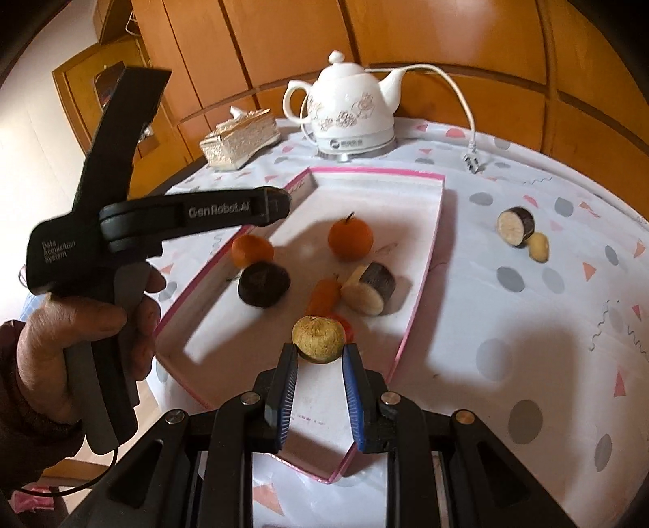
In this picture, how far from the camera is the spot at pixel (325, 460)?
12.1 centimeters
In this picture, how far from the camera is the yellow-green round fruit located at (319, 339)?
11.6 centimeters
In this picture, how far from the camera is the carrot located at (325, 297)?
18.2 centimeters
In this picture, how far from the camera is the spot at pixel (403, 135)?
40.9 centimeters
